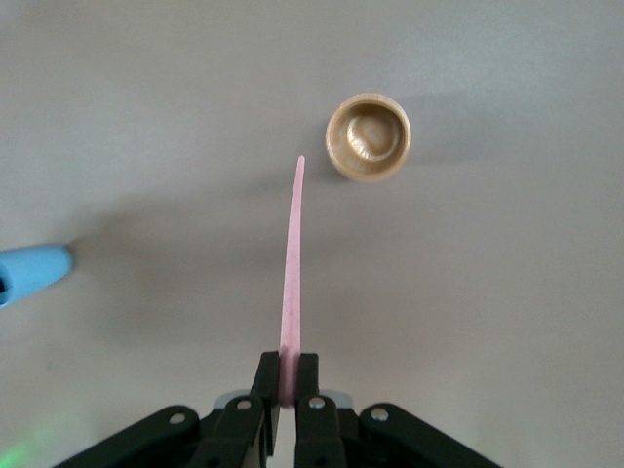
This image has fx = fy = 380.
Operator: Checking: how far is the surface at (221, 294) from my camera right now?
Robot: 23.4 in
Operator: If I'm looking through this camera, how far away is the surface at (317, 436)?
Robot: 3.8 in
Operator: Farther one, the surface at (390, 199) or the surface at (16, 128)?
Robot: the surface at (16, 128)
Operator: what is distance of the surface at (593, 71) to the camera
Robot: 16.1 in
